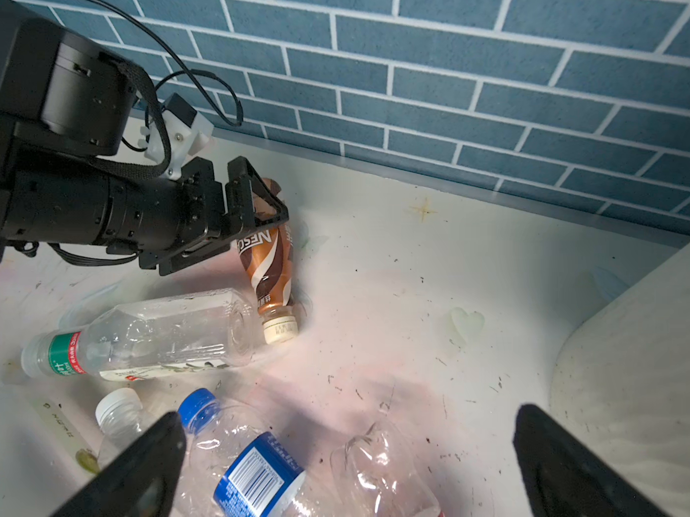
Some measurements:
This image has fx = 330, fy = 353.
To be in line with the brown bottle at <269, 258>, the fingertips should slide 0.074 m left.
The end effector points straight at the blue-labelled bottle at <258, 468> after shifting 0.063 m left and 0.168 m down.
In the pointing direction, the distance still to close between the jaws and the blue-labelled bottle at <258, 468> is 0.087 m.
The remaining forward travel before the fingers are even with the bin at <684, 360> is 0.070 m.
